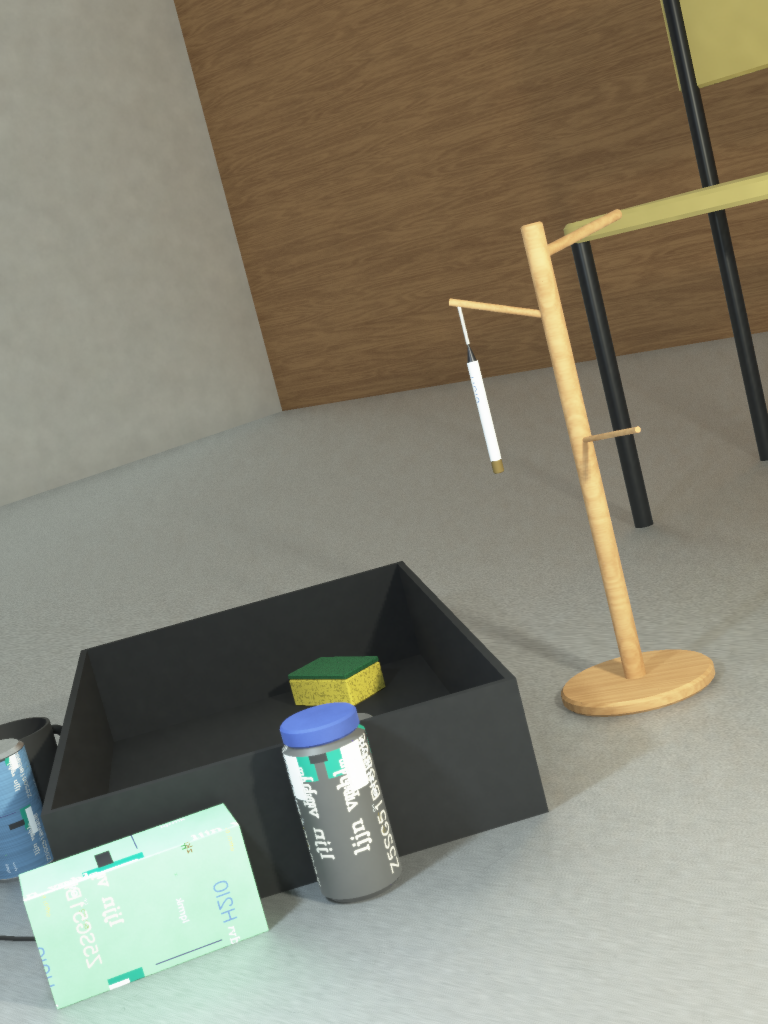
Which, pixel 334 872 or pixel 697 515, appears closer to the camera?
pixel 334 872

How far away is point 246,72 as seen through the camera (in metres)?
5.472

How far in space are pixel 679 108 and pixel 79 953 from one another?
371.0 centimetres

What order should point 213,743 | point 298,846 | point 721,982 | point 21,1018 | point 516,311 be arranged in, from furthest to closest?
point 213,743 → point 516,311 → point 298,846 → point 21,1018 → point 721,982

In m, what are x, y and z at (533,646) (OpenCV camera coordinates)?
(0.175, 0.158, 1.758)

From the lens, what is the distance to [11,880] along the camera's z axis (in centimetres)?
142.0

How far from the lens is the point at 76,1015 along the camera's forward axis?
1106 mm

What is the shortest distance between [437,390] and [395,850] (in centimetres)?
398.3

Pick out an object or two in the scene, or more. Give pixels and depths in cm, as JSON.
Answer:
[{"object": "jar", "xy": [340, 802], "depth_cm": 115.9}, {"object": "sponge", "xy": [337, 680], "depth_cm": 169.3}]

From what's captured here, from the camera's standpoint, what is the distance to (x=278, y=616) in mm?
1807

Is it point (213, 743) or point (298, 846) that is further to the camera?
point (213, 743)

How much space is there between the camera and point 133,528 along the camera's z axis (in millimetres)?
3629

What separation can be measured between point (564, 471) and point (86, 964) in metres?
1.896

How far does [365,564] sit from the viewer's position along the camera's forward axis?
2485mm

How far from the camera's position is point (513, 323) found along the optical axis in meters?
4.978

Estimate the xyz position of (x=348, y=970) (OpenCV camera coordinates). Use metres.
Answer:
(-0.025, 0.327, 1.068)

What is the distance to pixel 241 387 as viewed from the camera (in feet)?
18.825

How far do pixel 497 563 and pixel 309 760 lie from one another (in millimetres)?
1116
